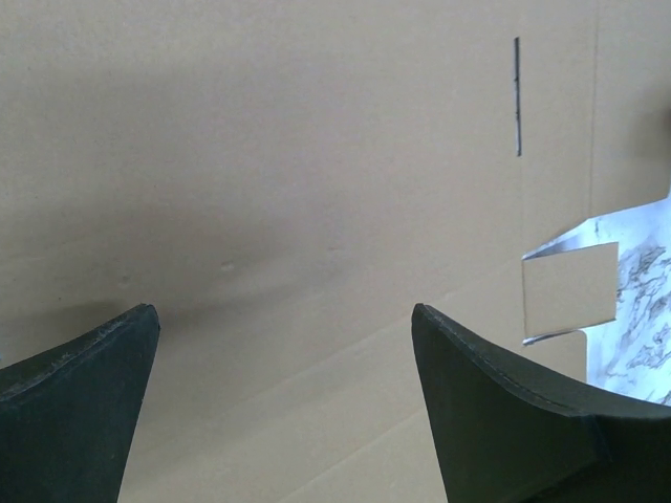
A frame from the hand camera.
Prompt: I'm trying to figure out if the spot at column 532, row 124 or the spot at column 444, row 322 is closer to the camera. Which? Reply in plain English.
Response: The spot at column 444, row 322 is closer to the camera.

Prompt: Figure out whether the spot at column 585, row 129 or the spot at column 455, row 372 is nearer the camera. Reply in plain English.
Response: The spot at column 455, row 372 sits closer.

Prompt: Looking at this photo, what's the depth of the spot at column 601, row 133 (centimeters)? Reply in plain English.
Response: Looks like 29.7 cm.

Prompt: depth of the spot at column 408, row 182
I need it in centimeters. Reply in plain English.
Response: That's 21.7 cm.

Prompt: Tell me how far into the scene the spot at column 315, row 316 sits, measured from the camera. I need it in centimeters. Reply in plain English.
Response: Roughly 20.3 cm from the viewpoint.

